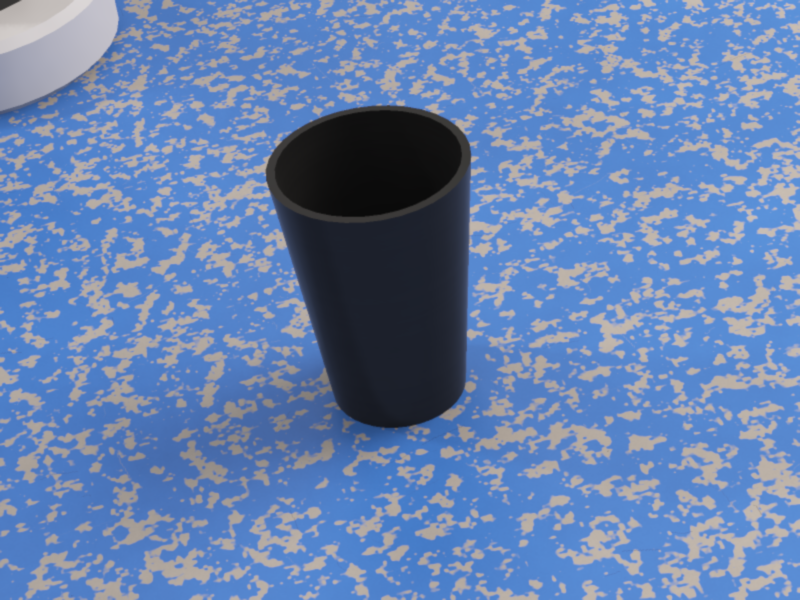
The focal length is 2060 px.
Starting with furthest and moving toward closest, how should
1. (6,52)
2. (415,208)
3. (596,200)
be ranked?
(6,52) > (596,200) > (415,208)

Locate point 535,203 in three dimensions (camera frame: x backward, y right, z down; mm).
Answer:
(-811, 53, -38)

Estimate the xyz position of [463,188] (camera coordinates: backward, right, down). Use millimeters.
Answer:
(-665, 21, -36)

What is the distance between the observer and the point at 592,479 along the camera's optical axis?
68.3 centimetres

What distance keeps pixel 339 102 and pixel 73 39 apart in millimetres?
124

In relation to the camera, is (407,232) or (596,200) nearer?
(407,232)

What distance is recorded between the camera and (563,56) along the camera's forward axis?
895 millimetres

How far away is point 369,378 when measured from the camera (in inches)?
27.51

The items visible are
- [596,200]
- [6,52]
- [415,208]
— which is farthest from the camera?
[6,52]

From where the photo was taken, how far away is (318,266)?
66.9 cm

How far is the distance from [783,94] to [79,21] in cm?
30.8

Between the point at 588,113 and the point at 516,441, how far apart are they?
203 mm

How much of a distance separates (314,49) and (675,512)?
1.109 ft

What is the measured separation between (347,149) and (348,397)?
85mm

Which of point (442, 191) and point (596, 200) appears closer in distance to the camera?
point (442, 191)

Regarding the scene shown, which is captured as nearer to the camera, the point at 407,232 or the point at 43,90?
the point at 407,232

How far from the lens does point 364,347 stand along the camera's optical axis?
688mm

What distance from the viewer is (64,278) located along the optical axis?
2.642 feet

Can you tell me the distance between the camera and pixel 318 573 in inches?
26.09

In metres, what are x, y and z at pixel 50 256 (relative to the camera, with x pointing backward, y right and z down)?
(-0.818, -0.139, -0.017)

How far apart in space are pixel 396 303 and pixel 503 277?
11.0 centimetres

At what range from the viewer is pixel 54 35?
0.90 meters

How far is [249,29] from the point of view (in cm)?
94.3
